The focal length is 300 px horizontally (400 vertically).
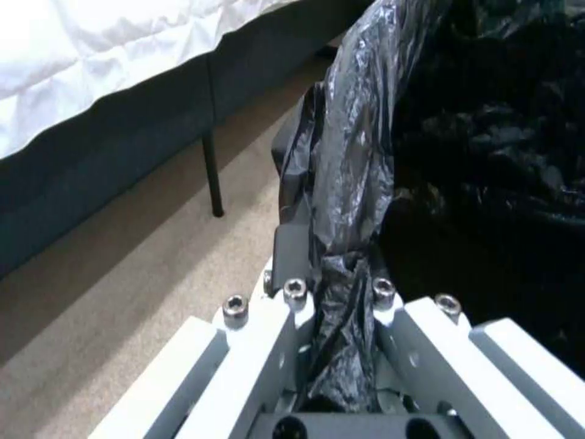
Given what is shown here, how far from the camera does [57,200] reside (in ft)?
1.284

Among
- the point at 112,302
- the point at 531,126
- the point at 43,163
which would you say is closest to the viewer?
the point at 531,126

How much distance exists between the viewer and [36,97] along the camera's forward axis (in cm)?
31.8

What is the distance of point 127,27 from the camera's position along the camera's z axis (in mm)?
374

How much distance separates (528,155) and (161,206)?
0.735 metres

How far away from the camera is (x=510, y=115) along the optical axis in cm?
17.9

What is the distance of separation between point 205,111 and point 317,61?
968 mm

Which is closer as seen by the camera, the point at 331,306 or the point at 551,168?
the point at 331,306

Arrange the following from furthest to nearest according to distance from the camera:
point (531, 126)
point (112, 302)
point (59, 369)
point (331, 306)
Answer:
point (112, 302) → point (59, 369) → point (531, 126) → point (331, 306)

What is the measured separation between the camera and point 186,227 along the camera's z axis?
0.701 m

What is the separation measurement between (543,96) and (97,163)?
0.494 m

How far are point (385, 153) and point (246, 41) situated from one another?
0.578 metres

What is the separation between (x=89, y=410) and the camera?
44.8 centimetres

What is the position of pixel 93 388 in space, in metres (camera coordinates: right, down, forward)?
(-0.316, 0.204, 0.469)

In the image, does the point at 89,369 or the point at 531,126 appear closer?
the point at 531,126

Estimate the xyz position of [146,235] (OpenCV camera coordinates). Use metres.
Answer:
(-0.333, 0.029, 0.679)

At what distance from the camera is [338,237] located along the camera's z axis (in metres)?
0.108

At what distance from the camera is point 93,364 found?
49.2 centimetres

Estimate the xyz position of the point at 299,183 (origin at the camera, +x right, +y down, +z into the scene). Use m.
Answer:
(0.004, -0.012, 0.141)

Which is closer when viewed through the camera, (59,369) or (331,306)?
(331,306)

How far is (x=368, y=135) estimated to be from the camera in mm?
118

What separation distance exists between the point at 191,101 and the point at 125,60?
0.516ft

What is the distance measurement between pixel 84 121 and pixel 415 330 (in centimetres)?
45.1
